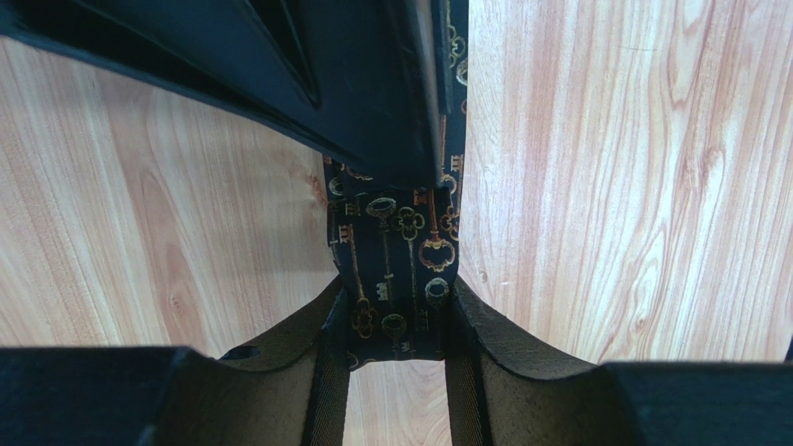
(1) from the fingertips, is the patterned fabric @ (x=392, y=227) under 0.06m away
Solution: yes
